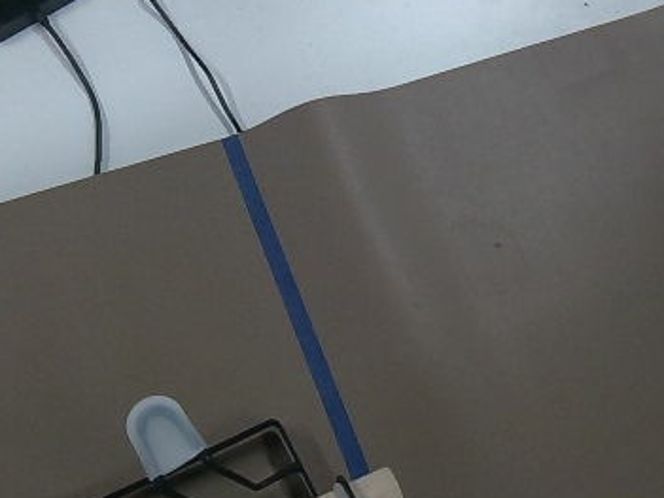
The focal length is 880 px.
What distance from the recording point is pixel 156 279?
1.563 ft

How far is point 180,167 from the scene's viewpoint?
0.503 meters

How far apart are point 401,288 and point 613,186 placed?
0.142m

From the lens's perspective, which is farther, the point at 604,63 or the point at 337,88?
the point at 337,88

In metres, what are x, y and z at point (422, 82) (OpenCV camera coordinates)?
(0.055, -0.100, 0.535)

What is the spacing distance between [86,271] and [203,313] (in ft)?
0.223

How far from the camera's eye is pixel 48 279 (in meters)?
0.473

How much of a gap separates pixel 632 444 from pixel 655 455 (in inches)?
0.50

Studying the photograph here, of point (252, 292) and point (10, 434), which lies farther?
point (252, 292)

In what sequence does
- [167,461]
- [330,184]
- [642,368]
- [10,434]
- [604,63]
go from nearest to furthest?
1. [167,461]
2. [10,434]
3. [642,368]
4. [330,184]
5. [604,63]

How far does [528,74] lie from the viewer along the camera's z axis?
0.541 metres

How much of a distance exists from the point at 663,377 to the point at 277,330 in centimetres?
20.9

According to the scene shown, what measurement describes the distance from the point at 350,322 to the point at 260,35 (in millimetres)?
289

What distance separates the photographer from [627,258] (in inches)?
19.47

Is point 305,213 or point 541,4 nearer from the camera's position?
point 305,213

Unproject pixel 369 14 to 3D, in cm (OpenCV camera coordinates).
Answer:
(2.9, -17.9, 68.3)

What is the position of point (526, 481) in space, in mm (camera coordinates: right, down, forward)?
(99, 119, 441)

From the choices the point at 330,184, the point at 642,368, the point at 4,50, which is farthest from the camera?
the point at 4,50

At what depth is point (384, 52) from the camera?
669mm

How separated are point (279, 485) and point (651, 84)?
33.1 cm

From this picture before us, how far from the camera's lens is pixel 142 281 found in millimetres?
475

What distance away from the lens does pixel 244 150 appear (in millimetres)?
510

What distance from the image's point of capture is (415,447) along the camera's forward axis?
0.445m
